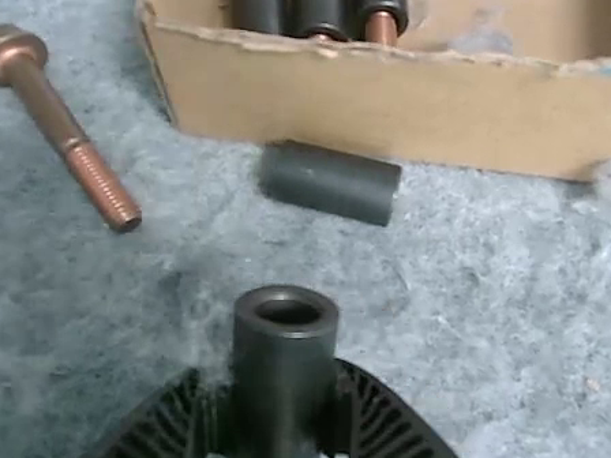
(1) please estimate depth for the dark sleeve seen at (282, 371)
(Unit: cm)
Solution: About 10.3 centimetres.
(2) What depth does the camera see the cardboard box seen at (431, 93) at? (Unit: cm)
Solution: About 15.4 centimetres.
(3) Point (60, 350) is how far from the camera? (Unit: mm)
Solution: About 156 millimetres.
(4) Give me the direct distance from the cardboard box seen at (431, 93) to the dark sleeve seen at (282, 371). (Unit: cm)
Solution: About 8.5 centimetres.
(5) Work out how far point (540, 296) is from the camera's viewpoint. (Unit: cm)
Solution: About 16.7 centimetres.
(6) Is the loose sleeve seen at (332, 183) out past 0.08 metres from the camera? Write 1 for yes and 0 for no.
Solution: 1
